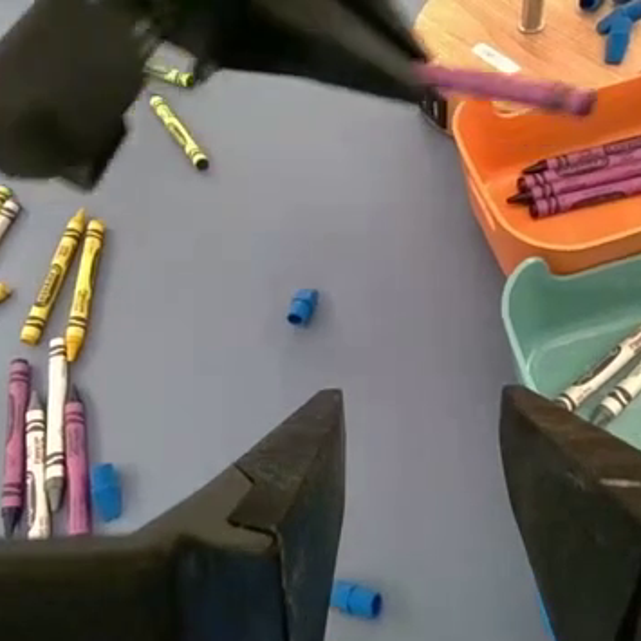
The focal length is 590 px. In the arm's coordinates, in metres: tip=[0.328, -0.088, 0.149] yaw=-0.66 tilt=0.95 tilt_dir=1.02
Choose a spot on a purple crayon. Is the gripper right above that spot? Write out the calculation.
Purple crayon: at (511, 83)
Spot straight below the gripper: (446, 572)
Error right in the picture ≈ 0.033 m
Error up in the picture ≈ 0.119 m
Picture right, in the arm's axes = (cos(yaw), sin(yaw)) = (cos(-0.66), sin(-0.66)) = (0.790, -0.613)
Picture up, in the arm's axes = (-sin(yaw), cos(yaw)) = (0.613, 0.790)
Move = error right × picture right + error up × picture up = 0.033 × (0.790, -0.613) + 0.119 × (0.613, 0.790) = (0.099, 0.074) m
Goal = tip + move = (0.328, -0.088) + (0.099, 0.074) = (0.427, -0.014) m
Distance to move = √(0.099² + 0.074²) = 0.124 m
Lined up (within 0.02 m)? 0.124 ≥ 0.02, so no
